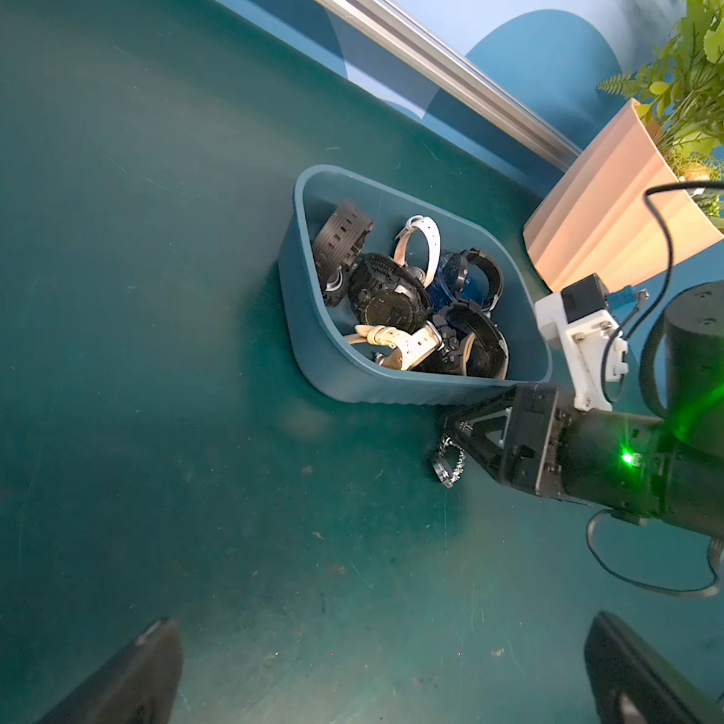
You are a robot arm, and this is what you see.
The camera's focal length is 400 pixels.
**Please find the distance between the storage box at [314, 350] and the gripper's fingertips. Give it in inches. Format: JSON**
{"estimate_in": 7.1}

